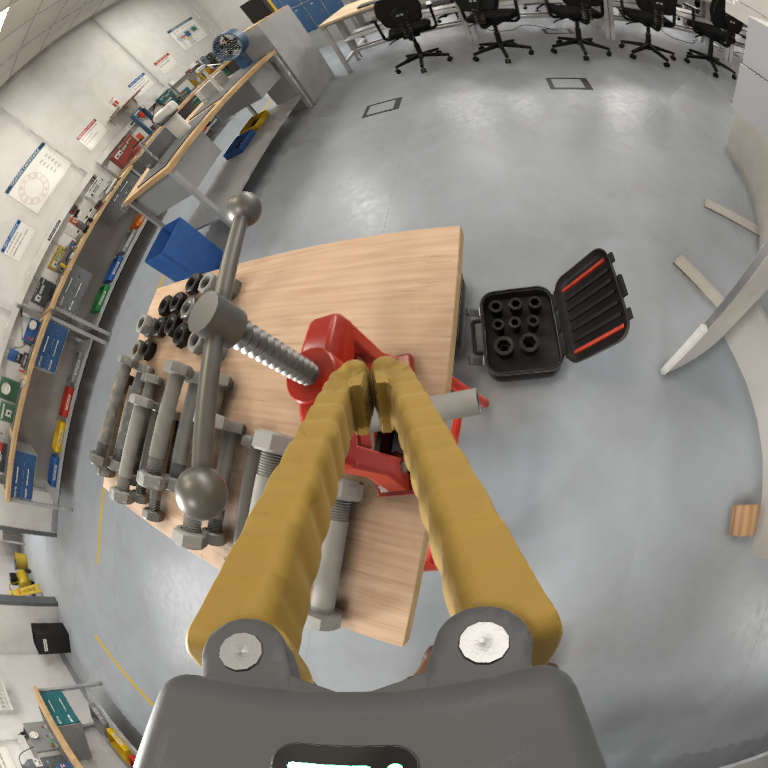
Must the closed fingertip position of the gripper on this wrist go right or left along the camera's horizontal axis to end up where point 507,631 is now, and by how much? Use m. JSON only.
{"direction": "right", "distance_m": 0.030}

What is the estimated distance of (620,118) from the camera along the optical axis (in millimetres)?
1403

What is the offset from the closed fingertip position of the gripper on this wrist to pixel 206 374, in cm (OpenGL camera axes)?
(-9.7, 0.9, 4.9)

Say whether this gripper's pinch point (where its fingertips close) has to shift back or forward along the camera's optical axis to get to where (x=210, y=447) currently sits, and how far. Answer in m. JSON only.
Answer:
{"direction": "back", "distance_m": 0.059}

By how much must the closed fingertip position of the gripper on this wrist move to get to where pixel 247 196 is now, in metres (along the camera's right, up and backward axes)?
(-0.101, 0.153, 0.003)

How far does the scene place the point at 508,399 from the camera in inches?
49.55

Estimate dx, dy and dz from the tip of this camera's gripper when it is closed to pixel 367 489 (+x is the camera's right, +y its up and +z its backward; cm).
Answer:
(-1.7, -15.4, -26.2)

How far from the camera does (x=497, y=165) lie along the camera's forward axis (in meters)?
1.631

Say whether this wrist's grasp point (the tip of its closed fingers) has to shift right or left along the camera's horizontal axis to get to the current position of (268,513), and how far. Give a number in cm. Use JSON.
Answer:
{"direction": "left", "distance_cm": 2.7}

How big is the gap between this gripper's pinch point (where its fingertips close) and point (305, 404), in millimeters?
92

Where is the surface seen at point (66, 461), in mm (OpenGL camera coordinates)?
(-3905, -953, -2859)

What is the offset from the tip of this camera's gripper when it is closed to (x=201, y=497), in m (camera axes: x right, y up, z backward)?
(-0.087, -0.055, 0.080)

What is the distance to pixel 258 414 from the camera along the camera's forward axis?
623 millimetres

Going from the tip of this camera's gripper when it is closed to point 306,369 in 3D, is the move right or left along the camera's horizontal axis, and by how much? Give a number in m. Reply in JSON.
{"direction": "left", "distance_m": 0.057}

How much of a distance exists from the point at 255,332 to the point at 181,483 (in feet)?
0.383

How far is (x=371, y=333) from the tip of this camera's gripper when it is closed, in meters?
0.355

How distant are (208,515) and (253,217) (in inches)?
8.69

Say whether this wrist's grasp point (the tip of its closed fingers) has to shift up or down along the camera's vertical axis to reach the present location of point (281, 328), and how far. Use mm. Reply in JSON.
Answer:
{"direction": "up", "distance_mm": 116}

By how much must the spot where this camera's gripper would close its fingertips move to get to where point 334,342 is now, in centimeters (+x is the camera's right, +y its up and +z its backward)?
(-3.9, 4.3, -8.7)

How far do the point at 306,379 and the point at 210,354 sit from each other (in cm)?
10.8
